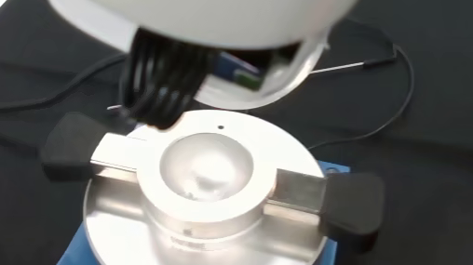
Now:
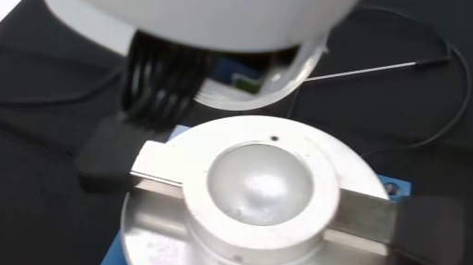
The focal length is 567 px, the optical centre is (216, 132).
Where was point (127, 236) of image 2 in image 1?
[88, 218]
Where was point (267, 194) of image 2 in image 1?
[217, 178]
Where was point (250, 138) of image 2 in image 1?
[200, 128]
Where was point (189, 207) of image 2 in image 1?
[142, 189]
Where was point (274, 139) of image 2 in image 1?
[220, 127]
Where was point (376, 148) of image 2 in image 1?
[326, 140]
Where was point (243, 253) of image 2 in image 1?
[191, 226]
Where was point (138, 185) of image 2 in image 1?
[99, 173]
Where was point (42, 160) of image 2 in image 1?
[14, 161]
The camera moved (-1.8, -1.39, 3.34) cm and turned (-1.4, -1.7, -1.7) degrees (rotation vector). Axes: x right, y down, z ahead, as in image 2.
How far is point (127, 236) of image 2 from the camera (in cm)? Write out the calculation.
Same point in image 1: (88, 218)
Lens distortion: small
Corrected for the turn = (88, 218) rotated by (1.4, 1.7, 1.7) degrees = (104, 200)
Shift in y = 200 - 236 = -36 px
Pixels from centre = 200 - 132 = 68 px
Depth = (focal length * move down - pixels from centre * move ahead) / shift = (567 * (-1.39) - 68 * 3.34) / (-36) = (-788.13 - 227.12) / (-36) = -1015.25 / (-36) = 28.2 cm
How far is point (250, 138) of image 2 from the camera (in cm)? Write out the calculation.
Same point in image 1: (200, 128)
Lens distortion: small
Corrected for the turn = (200, 128) rotated by (1.4, 1.7, 1.7) degrees = (217, 114)
Shift in x = 217 - 250 = -33 px
Pixels from centre = 217 - 216 = 1 px
Depth = (focal length * move right - pixels from centre * move ahead) / shift = (567 * (-1.8) - 1 * 3.34) / (-33) = (-1020.6 - 3.34) / (-33) = -1023.94 / (-33) = 31.0 cm
